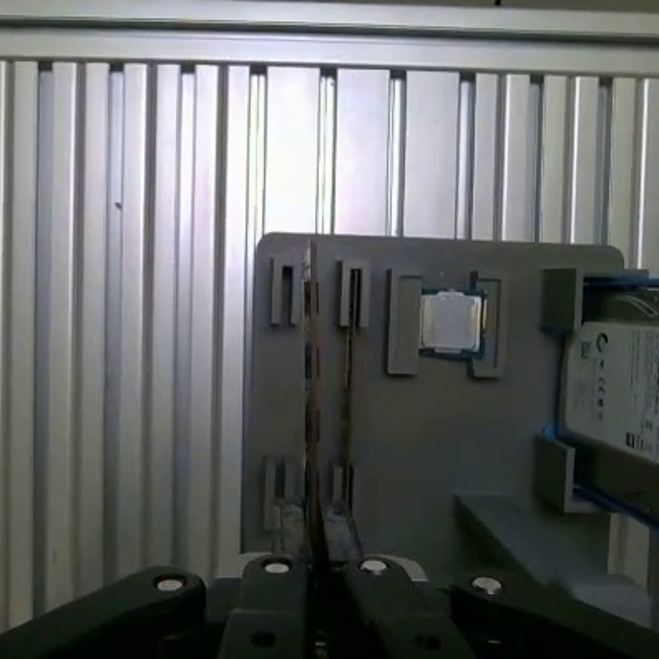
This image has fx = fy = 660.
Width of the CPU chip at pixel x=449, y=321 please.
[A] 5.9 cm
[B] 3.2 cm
[B] 3.2 cm
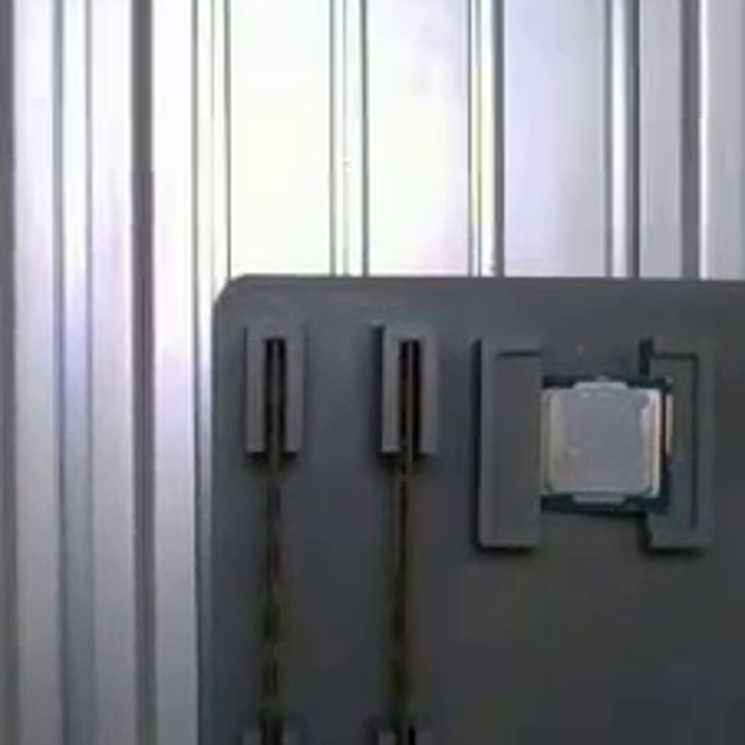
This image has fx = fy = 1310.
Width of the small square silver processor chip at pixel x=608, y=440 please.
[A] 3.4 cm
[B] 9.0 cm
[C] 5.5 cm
[A] 3.4 cm
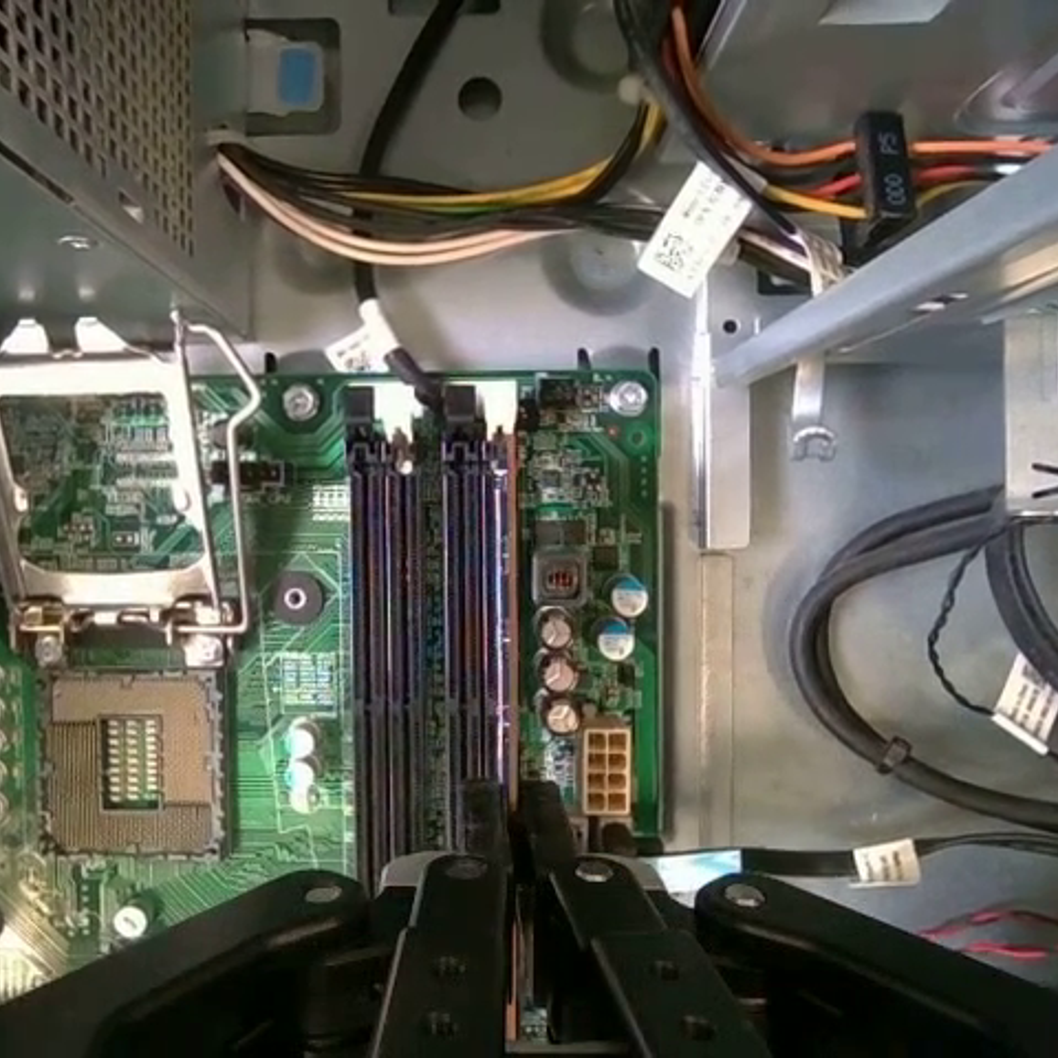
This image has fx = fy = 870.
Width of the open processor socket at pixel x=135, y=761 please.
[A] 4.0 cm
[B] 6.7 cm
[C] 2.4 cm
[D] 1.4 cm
[A] 4.0 cm
